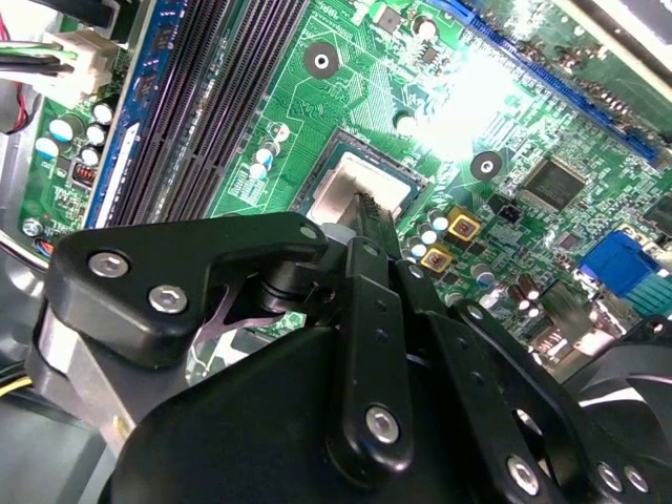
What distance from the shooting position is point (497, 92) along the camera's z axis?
0.490ft

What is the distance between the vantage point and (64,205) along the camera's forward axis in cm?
17.1

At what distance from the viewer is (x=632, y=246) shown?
175 mm

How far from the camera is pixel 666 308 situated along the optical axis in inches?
6.41

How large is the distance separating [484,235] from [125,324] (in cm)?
15.2

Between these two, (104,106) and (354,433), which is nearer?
(354,433)

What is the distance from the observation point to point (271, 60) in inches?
5.55

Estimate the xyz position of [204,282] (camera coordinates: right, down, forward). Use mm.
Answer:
(-25, 7, 81)

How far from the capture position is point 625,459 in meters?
0.092

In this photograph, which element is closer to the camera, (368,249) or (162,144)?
(368,249)

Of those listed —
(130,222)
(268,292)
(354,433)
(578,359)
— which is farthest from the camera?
(578,359)

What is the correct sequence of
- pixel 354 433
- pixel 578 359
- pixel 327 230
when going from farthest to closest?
pixel 578 359
pixel 327 230
pixel 354 433

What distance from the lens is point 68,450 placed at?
0.726 ft

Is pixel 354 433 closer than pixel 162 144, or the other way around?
pixel 354 433

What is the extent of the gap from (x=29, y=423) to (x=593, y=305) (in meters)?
0.289

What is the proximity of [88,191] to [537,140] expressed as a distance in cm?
17.9

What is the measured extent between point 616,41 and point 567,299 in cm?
13.4

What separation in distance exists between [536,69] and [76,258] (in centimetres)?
14.3

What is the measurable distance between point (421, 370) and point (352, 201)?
0.277ft

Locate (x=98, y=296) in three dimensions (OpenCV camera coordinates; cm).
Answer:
(-3.8, 0.8, 6.7)

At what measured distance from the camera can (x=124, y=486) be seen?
0.049m

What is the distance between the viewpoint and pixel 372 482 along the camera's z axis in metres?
0.061

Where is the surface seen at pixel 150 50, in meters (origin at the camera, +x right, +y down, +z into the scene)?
(-0.053, -0.057, 0.118)
